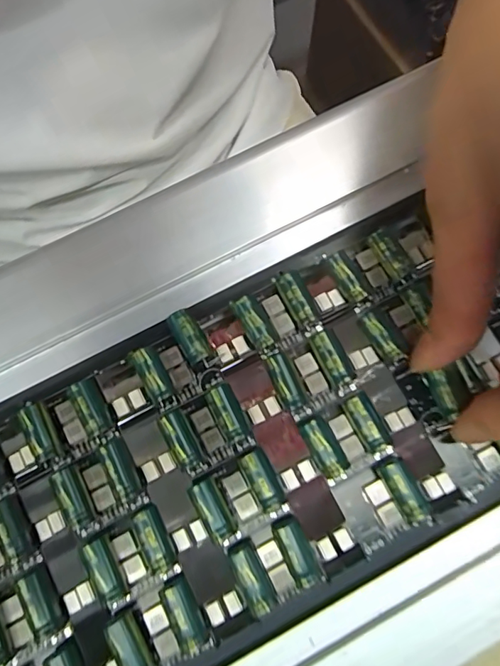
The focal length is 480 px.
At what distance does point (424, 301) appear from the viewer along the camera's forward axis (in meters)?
0.175

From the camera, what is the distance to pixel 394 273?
7.12 inches

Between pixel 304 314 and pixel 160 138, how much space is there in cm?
19.7

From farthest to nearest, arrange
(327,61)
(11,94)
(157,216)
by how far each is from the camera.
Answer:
(327,61) > (157,216) > (11,94)

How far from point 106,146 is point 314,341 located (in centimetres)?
19.8

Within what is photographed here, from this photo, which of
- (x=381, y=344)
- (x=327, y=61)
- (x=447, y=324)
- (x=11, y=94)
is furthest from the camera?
(x=327, y=61)

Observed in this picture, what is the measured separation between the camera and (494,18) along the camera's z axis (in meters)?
0.118

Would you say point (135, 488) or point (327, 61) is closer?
point (135, 488)

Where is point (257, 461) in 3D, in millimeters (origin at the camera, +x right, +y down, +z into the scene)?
(3, 44, 165)

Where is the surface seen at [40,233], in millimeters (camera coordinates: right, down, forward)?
(-137, -66, 313)

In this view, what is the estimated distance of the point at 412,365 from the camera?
0.548ft

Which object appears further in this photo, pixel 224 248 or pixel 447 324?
pixel 224 248

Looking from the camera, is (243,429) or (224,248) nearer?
(243,429)

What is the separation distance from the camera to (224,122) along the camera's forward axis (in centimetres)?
34.4

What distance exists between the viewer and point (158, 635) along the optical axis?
0.156 metres

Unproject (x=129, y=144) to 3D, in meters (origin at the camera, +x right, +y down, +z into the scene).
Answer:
(-0.075, -0.118, 0.297)

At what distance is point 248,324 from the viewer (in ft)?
0.580

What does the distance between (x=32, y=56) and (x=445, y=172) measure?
23.1 centimetres

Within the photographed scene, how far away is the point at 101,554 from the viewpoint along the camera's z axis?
158 millimetres

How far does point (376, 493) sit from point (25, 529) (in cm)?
12.2

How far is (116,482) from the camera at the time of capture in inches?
6.40

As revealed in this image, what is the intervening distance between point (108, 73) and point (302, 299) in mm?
195

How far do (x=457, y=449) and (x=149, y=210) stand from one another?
32.3 cm
